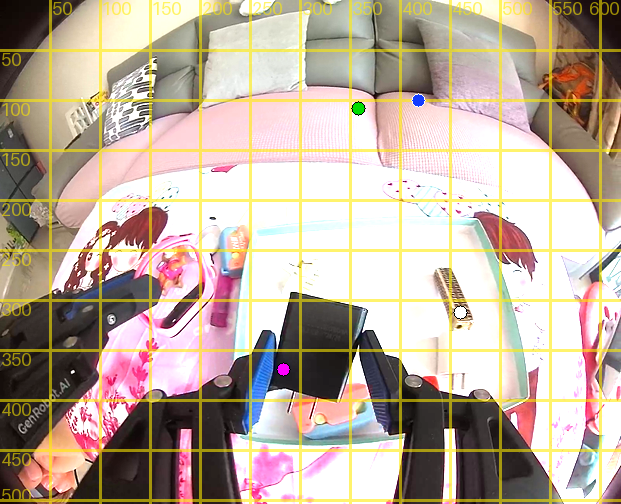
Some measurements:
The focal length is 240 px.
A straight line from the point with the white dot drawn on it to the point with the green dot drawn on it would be 62.4 centimeters long.
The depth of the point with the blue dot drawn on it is 55.8 centimeters.
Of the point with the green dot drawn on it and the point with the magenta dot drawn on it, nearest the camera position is the point with the magenta dot drawn on it.
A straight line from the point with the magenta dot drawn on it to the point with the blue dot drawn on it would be 82.4 centimeters long.
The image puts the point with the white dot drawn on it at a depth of 19.1 centimeters.
